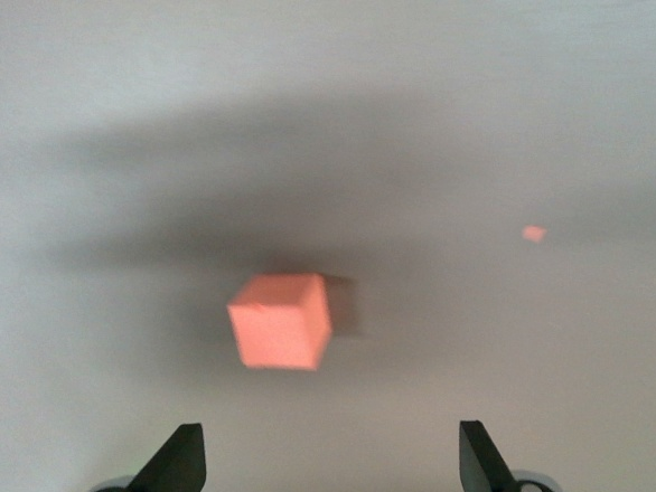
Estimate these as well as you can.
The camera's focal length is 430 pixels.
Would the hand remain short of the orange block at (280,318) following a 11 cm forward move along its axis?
Yes
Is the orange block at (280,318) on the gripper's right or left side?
Left
